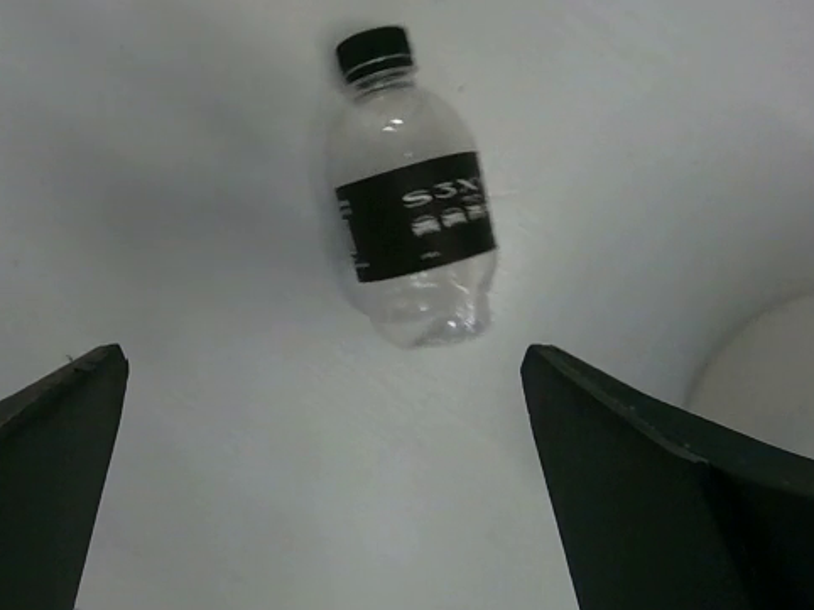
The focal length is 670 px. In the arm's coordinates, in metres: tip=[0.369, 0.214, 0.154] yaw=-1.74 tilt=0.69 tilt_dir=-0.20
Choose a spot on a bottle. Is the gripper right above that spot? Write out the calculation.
Bottle: pixel (412, 212)
Where the gripper would land: (316, 254)
Gap right in the image ~ 0.036 m
Gap up in the image ~ 0.024 m
Image right, in the arm's axes = (cos(yaw), sin(yaw)) = (cos(-1.74), sin(-1.74)) = (-0.168, -0.986)
Image up, in the arm's axes = (-sin(yaw), cos(yaw)) = (0.986, -0.168)
Move = gap right * image right + gap up * image up = 0.036 * (-0.168, -0.986) + 0.024 * (0.986, -0.168) = (0.018, -0.040) m
Target = tip + move = (0.369, 0.214) + (0.018, -0.040) = (0.387, 0.174) m
Distance to move = sqrt(0.018**2 + (-0.040)**2) = 0.044 m
Lined up (within 0.02 m)? 0.044 >= 0.02, so no
